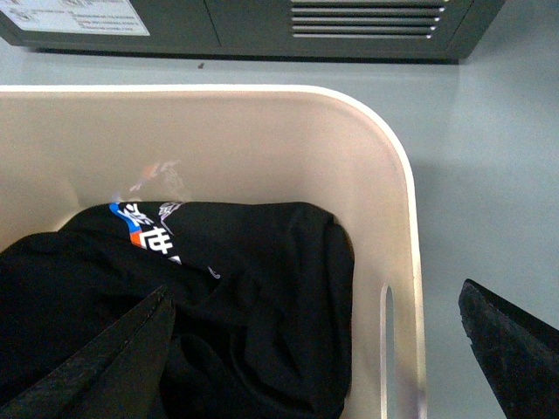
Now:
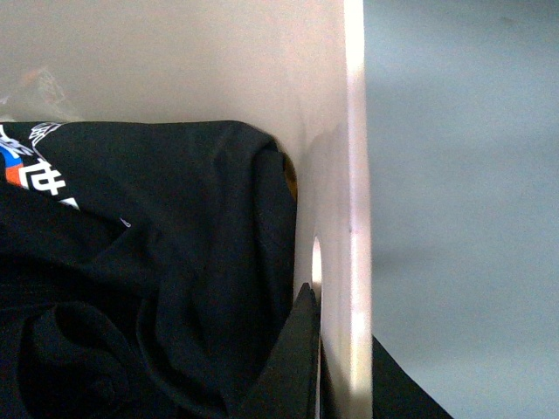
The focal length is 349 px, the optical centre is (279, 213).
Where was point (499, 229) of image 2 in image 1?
[529, 255]
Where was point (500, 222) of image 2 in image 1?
[530, 248]
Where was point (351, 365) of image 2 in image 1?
on the gripper
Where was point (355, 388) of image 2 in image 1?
on the gripper
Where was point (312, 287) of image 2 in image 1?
on the gripper
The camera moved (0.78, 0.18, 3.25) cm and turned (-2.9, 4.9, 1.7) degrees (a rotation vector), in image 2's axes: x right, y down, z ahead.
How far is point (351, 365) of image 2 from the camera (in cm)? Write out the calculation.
Match in image 1: it moves with the camera, so can't triangulate
Depth by eye ≈ 6.6 cm
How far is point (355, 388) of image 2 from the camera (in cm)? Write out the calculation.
Match in image 1: it moves with the camera, so can't triangulate
Depth by eye ≈ 6.3 cm
